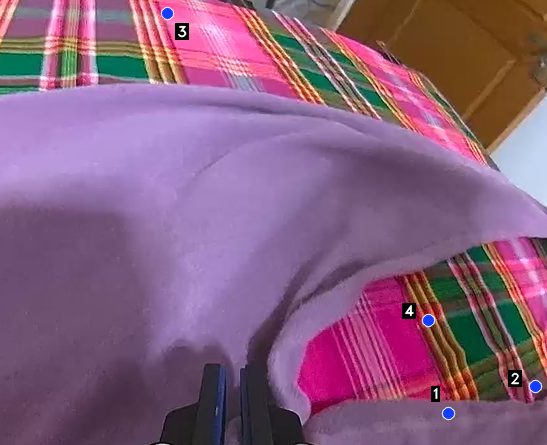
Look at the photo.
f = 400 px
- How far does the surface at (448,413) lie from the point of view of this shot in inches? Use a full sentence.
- The camera's distance to the surface at (448,413) comes out to 7.0 inches.
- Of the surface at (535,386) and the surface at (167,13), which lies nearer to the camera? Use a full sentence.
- Out of the surface at (535,386) and the surface at (167,13), closest to the camera is the surface at (535,386).
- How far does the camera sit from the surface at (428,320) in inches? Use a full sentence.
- The camera is separated from the surface at (428,320) by 8.9 inches.
